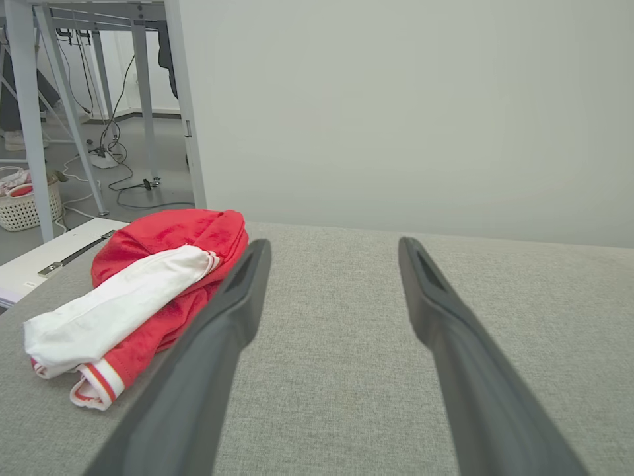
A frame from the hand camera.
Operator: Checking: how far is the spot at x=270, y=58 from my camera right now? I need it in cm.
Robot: Its depth is about 57.1 centimetres.
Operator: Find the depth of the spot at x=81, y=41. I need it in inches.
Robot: Roughly 79.1 inches.
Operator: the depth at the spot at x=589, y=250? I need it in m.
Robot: Looks like 0.451 metres.
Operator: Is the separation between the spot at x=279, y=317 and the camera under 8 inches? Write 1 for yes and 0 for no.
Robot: 0
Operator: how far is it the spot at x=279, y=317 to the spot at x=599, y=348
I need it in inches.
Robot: I'd say 11.3 inches.
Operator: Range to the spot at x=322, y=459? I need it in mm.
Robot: That's 204 millimetres.
